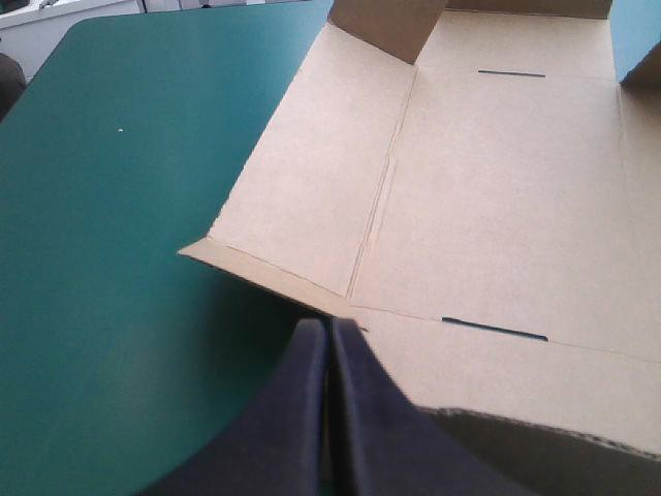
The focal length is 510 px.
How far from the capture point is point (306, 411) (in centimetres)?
7.9

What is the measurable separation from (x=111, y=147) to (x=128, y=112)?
2.42 inches

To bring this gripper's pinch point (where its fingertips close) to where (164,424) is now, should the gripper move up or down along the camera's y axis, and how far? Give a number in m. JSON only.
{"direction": "down", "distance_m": 0.076}

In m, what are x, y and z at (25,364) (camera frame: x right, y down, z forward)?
(-0.179, 0.084, 0.307)

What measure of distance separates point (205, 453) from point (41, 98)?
1.912 ft

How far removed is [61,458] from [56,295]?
11.8 cm

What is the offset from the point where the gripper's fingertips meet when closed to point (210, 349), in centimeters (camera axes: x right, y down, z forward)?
(-7.1, 4.5, 18.7)

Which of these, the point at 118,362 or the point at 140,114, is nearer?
the point at 118,362

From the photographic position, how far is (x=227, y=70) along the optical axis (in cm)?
57.0

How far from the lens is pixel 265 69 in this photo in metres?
0.568

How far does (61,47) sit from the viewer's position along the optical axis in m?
0.643

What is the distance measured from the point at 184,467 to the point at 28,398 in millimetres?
281

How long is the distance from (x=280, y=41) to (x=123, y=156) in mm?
256

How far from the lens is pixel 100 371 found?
0.300 meters

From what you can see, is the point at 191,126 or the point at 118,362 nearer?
the point at 118,362

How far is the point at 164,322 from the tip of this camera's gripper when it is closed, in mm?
230

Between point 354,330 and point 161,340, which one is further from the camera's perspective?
point 161,340

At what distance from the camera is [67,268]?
1.190 feet

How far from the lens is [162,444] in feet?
0.875

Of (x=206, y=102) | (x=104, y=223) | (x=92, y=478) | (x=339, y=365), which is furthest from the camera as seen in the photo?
(x=206, y=102)

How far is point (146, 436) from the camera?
0.270 m

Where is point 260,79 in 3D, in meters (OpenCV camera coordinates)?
(-0.071, -0.155, 0.552)

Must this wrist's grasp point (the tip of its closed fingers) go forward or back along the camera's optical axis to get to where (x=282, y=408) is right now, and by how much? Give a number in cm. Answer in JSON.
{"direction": "back", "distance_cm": 4.1}

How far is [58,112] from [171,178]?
0.605ft

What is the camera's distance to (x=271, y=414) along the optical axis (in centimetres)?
7.7

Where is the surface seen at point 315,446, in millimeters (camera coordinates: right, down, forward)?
(-2, 31, 71)

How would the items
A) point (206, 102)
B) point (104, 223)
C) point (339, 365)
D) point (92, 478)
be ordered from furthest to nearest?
point (206, 102)
point (104, 223)
point (92, 478)
point (339, 365)
